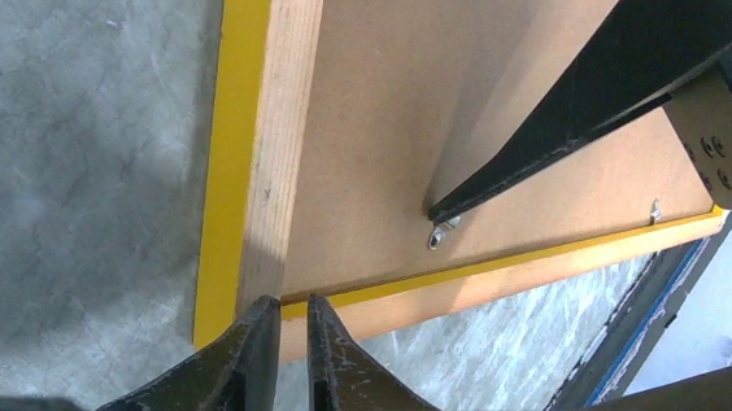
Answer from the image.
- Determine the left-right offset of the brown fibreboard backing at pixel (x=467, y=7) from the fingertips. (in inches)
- My estimate is 2.1 in right.
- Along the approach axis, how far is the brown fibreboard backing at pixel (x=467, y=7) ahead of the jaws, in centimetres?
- 8.8 cm.
